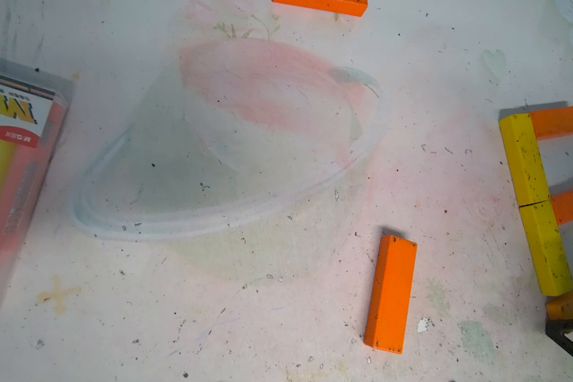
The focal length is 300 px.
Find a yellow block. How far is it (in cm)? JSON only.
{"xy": [518, 128], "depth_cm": 31.3}
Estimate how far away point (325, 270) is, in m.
0.252
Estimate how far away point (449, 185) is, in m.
0.298
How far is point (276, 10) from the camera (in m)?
0.268
